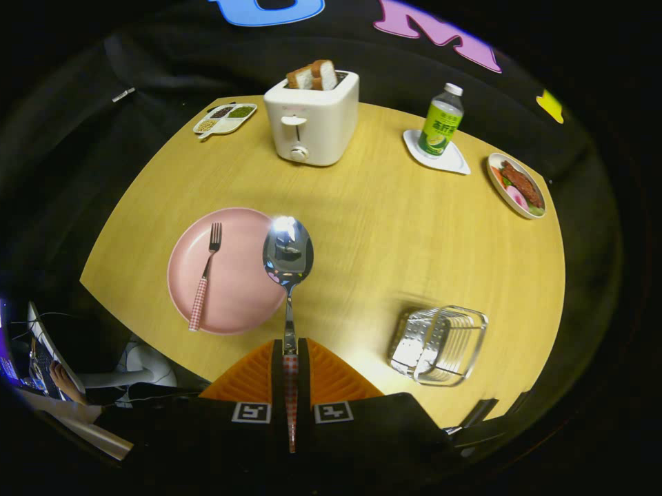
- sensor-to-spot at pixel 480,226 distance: 358 mm
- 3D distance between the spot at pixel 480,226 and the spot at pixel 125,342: 1840 mm
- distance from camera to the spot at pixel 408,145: 423 mm
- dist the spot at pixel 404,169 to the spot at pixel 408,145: 82 mm
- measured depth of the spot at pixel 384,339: 289 mm
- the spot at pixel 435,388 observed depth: 255 mm
